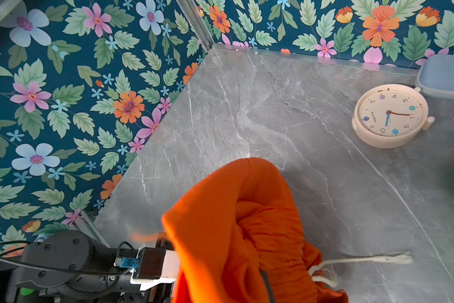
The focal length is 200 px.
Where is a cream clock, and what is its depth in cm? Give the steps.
Position in the image: (390, 118)
Opposite edges: (376, 87), (404, 144)
Apparent span = sqrt((404 - 376)^2 + (144 - 87)^2) = 64 px
Real span: about 13.1 cm
Distance = focal length * real span / apparent span = 200 * 13.1 / 64 = 40.9 cm
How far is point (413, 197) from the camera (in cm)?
35.6
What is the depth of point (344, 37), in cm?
49.3
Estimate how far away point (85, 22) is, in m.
0.509
